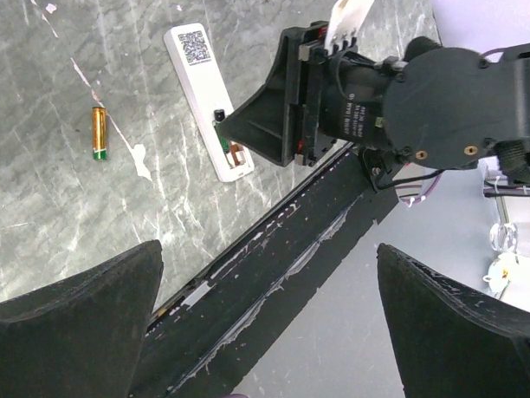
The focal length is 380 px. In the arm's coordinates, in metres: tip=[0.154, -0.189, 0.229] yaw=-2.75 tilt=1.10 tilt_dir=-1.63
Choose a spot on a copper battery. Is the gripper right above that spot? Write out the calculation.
Copper battery: pixel (99, 111)
Where the gripper would land: (108, 233)
Error right in the picture ≈ -0.014 m
Error up in the picture ≈ 0.101 m
Picture right, in the arm's axes = (cos(yaw), sin(yaw)) = (cos(-2.75), sin(-2.75)) = (-0.924, -0.382)
Picture up, in the arm's axes = (-sin(yaw), cos(yaw)) = (0.382, -0.924)
Move = error right × picture right + error up × picture up = -0.014 × (-0.924, -0.382) + 0.101 × (0.382, -0.924) = (0.052, -0.088) m
Goal = tip + move = (0.154, -0.189) + (0.052, -0.088) = (0.206, -0.277) m
Distance to move = √(0.052² + (-0.088)²) = 0.102 m
Lined up (within 0.02 m)? 0.102 ≥ 0.02, so no
